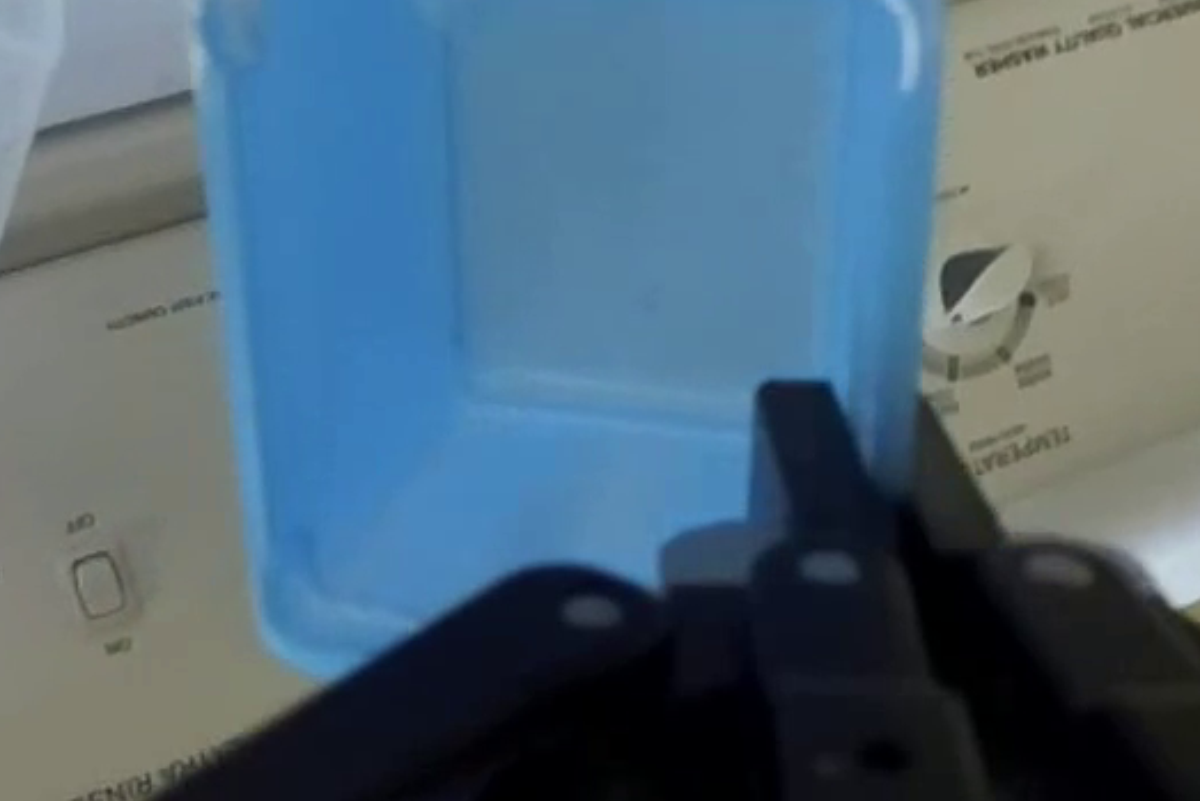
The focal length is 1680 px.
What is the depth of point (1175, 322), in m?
0.521
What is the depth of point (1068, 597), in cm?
12.3
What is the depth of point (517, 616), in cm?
11.8
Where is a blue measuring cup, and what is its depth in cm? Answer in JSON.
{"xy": [542, 196], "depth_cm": 19.9}
